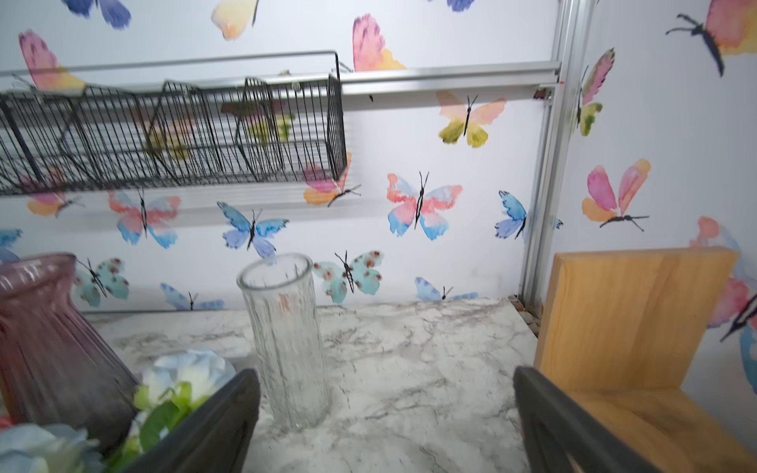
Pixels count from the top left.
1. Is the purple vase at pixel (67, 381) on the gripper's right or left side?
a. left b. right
a.
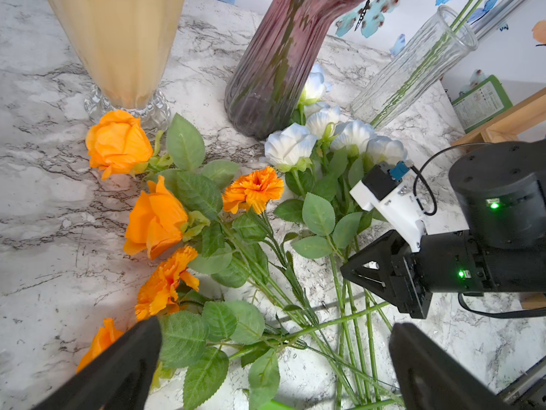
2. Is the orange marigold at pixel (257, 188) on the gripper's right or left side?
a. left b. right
a.
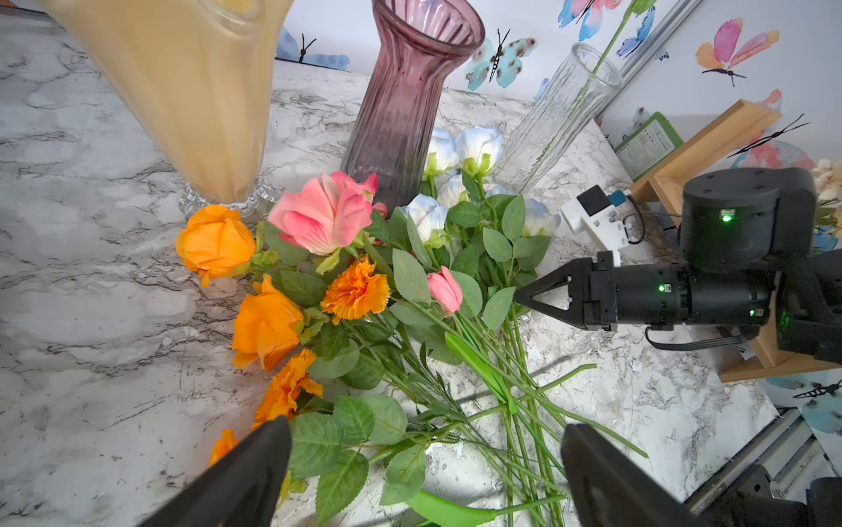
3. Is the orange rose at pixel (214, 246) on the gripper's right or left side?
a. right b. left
b.
